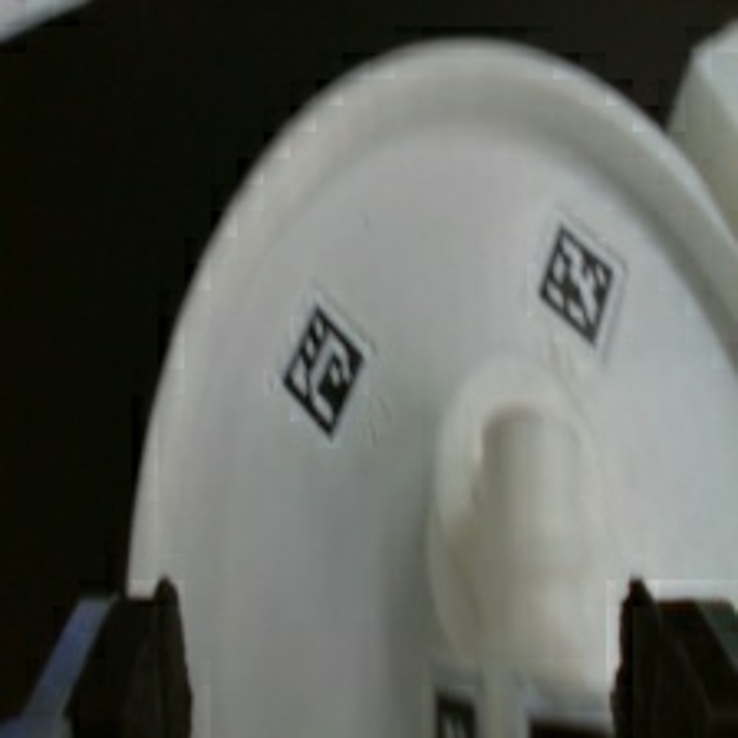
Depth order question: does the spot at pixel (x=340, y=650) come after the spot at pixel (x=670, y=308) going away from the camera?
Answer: no
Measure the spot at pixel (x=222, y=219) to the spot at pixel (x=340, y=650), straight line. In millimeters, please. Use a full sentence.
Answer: Going straight from the spot at pixel (x=222, y=219) to the spot at pixel (x=340, y=650) covers 100 millimetres.
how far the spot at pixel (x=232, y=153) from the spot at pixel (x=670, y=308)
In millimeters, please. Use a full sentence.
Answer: The estimated distance from the spot at pixel (x=670, y=308) to the spot at pixel (x=232, y=153) is 160 millimetres.
